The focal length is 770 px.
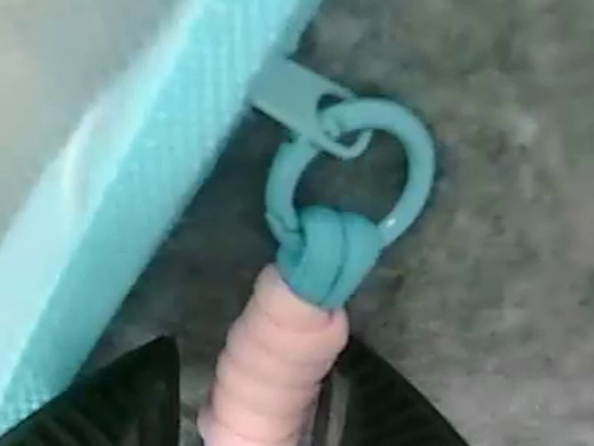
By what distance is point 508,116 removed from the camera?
0.308ft

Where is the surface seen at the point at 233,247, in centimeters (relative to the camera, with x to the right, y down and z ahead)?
(-0.9, 0.3, 11.0)

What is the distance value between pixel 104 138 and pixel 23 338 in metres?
0.035

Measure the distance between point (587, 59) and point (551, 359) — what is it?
45mm

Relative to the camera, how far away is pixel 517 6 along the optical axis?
0.087m

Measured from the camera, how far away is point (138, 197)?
97 millimetres

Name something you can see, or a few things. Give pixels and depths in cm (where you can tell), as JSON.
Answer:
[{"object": "teal ring", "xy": [352, 169]}, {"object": "pink sleeve", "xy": [274, 379], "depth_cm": 10.6}]

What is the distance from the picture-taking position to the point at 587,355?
0.379 feet

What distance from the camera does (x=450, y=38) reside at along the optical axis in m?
0.088

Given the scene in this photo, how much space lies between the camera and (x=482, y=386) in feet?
0.387

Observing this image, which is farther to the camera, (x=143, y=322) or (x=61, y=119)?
(x=143, y=322)

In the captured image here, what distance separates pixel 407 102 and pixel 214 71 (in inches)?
0.89

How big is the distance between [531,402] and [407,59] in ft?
0.195

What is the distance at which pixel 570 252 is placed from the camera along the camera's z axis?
10.5 centimetres

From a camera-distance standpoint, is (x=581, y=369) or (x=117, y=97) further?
(x=581, y=369)

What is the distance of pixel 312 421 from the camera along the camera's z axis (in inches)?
4.56

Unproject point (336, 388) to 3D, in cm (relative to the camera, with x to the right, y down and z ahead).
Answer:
(0.6, 2.3, 11.0)
